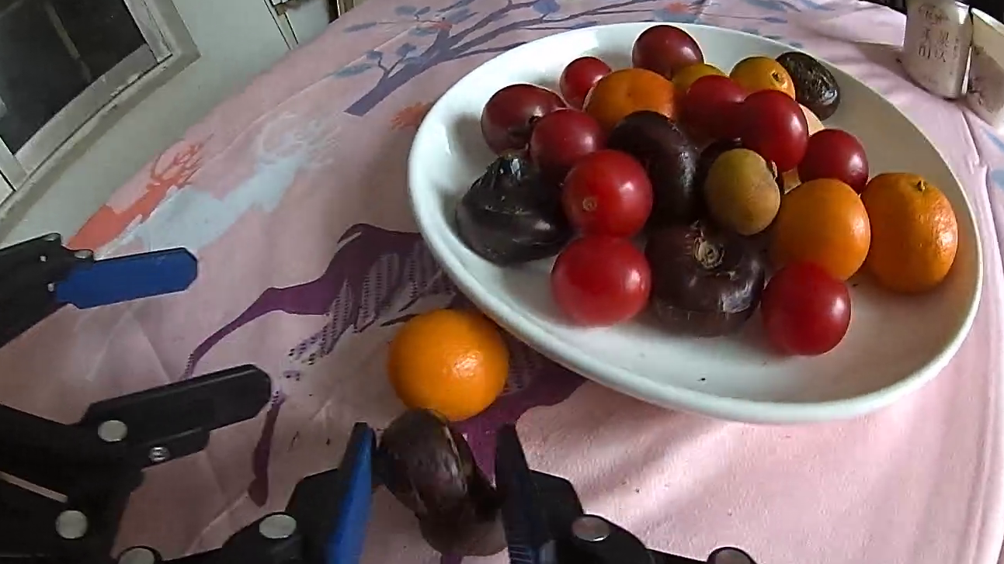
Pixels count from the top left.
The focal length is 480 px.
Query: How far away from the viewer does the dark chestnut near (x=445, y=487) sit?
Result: It's about 10.7 centimeters away.
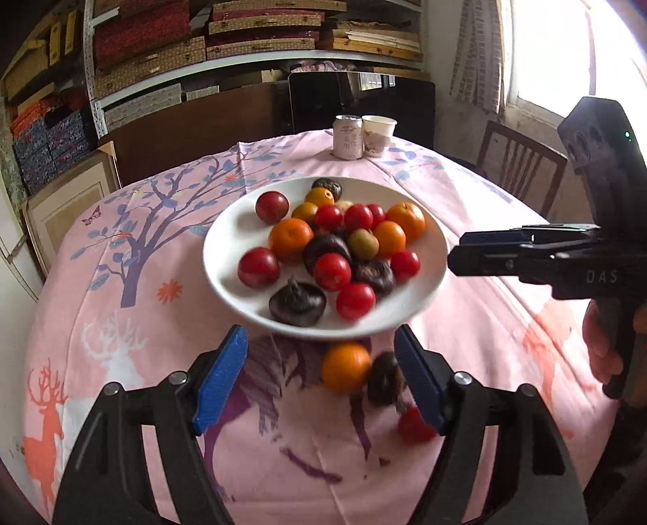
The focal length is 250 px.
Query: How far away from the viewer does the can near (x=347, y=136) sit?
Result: It's about 44.9 centimeters away.
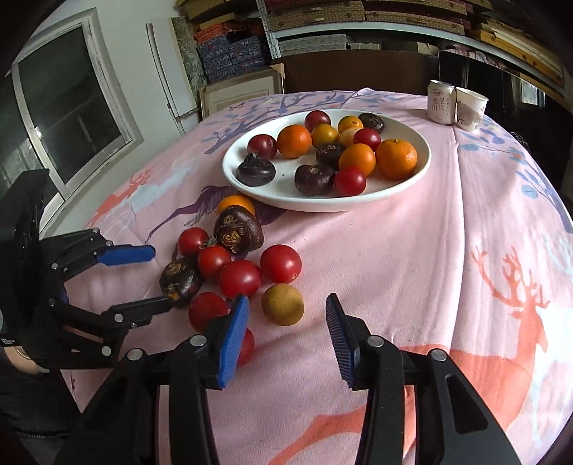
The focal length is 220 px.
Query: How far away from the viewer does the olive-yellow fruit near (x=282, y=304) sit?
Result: It's about 13.4 centimeters away.
